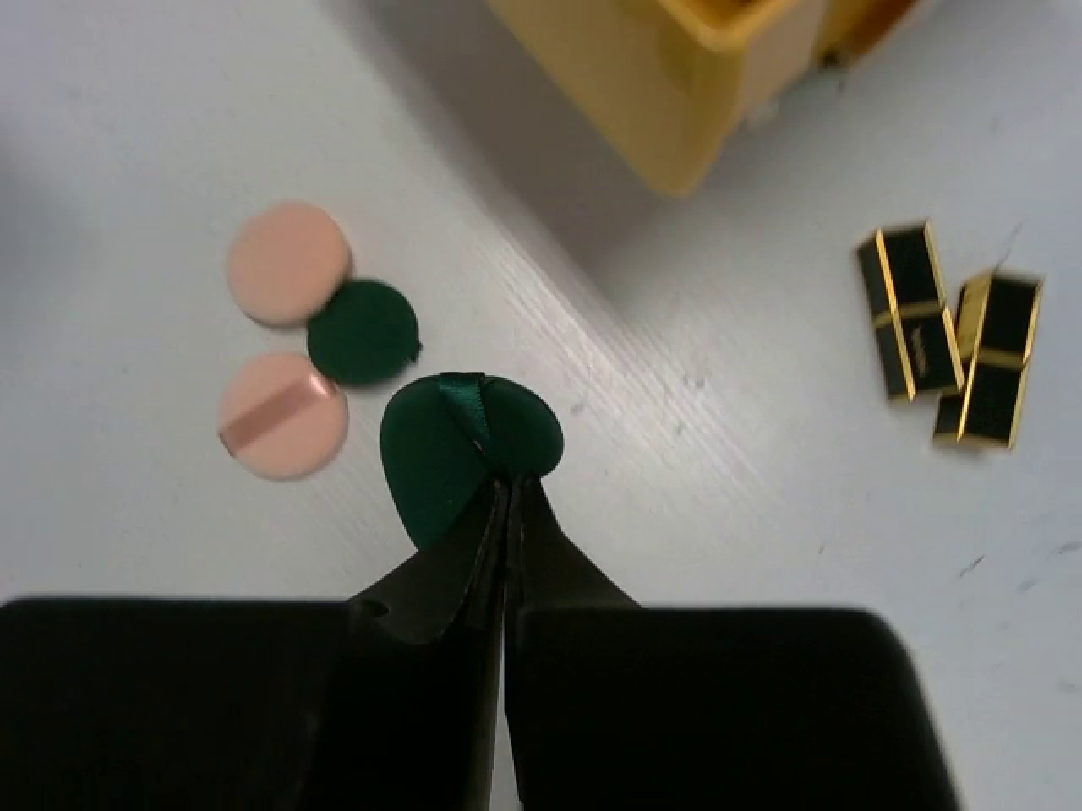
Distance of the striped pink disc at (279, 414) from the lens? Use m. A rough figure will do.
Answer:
0.30 metres.
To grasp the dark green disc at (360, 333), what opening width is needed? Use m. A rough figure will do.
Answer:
0.05 metres.
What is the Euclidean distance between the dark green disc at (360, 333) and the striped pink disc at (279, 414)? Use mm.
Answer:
53 millimetres.
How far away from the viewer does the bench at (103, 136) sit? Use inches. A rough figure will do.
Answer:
13 inches.
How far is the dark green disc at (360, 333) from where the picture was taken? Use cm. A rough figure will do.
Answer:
31 centimetres.
